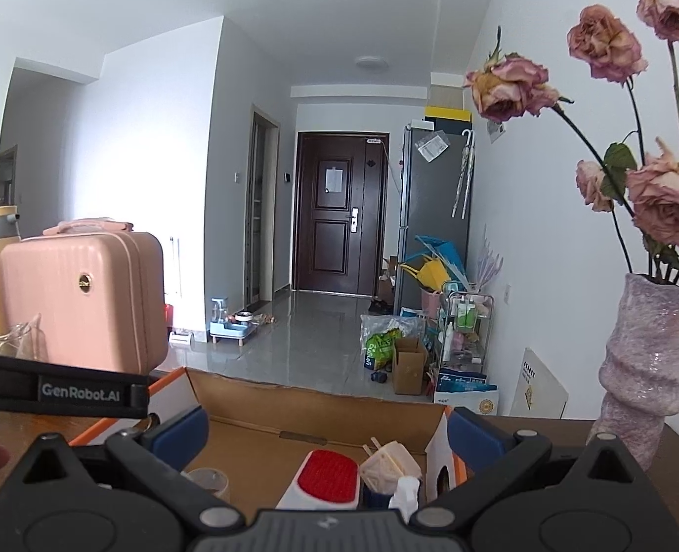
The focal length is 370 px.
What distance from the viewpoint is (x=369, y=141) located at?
447.5cm

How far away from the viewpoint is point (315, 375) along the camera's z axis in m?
2.378

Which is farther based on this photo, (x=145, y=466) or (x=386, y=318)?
(x=386, y=318)

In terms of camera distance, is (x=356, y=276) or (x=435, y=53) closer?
(x=435, y=53)

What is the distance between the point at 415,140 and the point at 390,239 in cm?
196.1

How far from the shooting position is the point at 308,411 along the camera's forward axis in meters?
0.401

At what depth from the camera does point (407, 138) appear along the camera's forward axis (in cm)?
276.9

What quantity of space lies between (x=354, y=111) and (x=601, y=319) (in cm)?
428.7

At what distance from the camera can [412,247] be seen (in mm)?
2822

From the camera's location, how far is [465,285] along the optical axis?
2096 mm

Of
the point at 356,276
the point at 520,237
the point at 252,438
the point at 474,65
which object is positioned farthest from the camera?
the point at 356,276

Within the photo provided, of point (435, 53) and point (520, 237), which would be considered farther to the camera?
point (435, 53)

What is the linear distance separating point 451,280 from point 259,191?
2.492 metres

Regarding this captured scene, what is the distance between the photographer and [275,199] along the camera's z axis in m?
4.086

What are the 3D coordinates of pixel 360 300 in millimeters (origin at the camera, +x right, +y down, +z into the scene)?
(257, 302, 4512)

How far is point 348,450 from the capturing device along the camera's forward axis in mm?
389

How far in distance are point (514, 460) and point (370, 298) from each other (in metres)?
4.620

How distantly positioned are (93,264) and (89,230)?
128 mm

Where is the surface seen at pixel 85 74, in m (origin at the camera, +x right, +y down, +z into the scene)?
(-2.314, -1.999, 2.450)

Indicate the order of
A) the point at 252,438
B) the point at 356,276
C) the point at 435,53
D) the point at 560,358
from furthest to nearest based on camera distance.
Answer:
the point at 356,276
the point at 435,53
the point at 560,358
the point at 252,438

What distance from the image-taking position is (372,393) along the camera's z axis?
2.144 meters

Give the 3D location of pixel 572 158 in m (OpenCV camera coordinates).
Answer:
(0.753, -0.407, 0.987)

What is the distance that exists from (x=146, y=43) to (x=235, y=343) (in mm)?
2857
